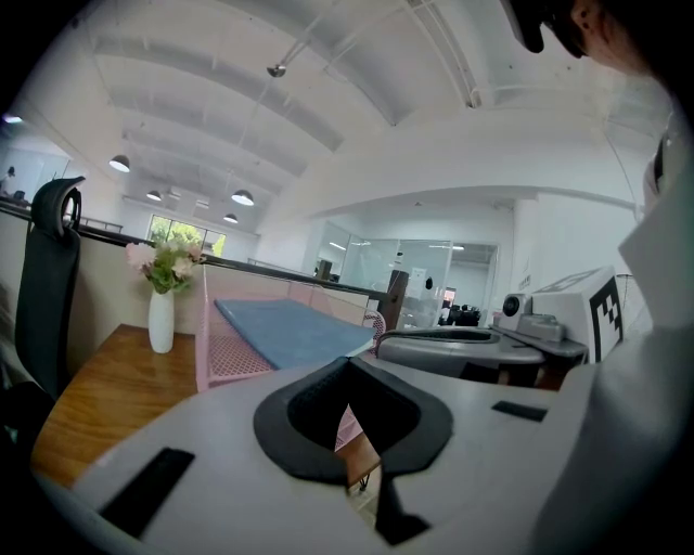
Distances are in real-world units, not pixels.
Between the spot at pixel (267, 196) and the spot at pixel (438, 294), what's the distance?
5.72 meters

The spot at pixel (248, 234) is how far from the camera?
5.30 meters

From the viewpoint of this shot, is the spot at pixel (373, 298) under 0.9 meters away? Answer yes or no.
No

If I'm looking through this camera, how far away is the spot at pixel (267, 196)?
4.80 meters

How far is the spot at pixel (438, 294) from me, looking through this camera?
3.09 meters

